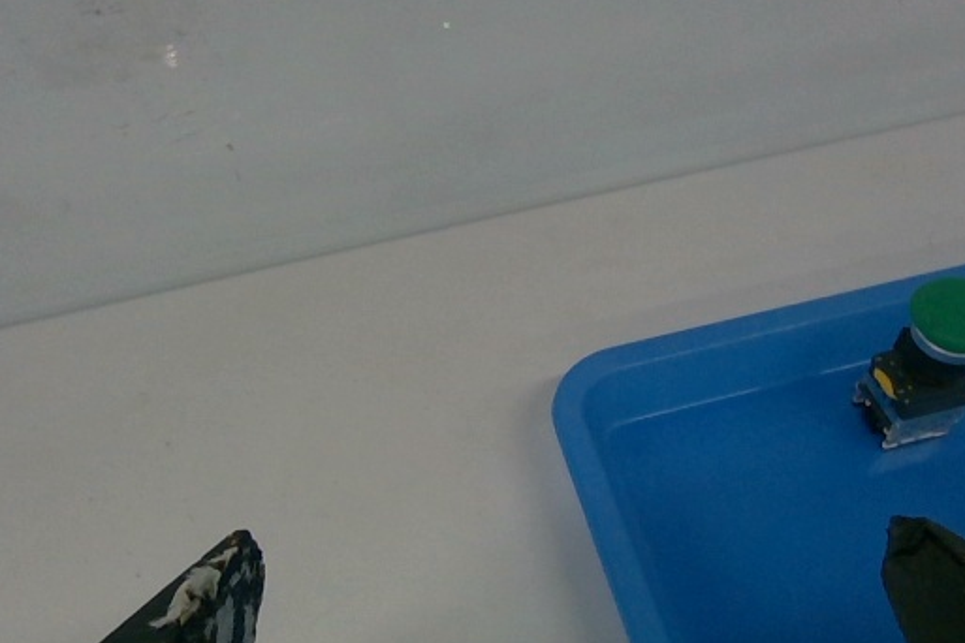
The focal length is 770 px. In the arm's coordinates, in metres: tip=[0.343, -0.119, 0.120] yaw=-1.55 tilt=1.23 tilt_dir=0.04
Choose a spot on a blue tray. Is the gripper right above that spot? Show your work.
Blue tray: pixel (742, 491)
Where the gripper would land: below the picture
Error right in the picture ≈ 0.079 m
Error up in the picture ≈ 0.130 m
Picture right, in the arm's axes = (cos(yaw), sin(yaw)) = (cos(-1.55), sin(-1.55)) = (0.021, -1.000)
Picture up, in the arm's axes = (-sin(yaw), cos(yaw)) = (1.000, 0.021)
Move = error right × picture right + error up × picture up = 0.079 × (0.021, -1.000) + 0.130 × (1.000, 0.021) = (0.132, -0.076) m
New position = tip + move = (0.343, -0.119) + (0.132, -0.076) = (0.475, -0.195) m
Length of the move = √(0.132² + (-0.076)²) = 0.152 m
Lined up (within 0.02 m)? 0.152 ≥ 0.02, so no
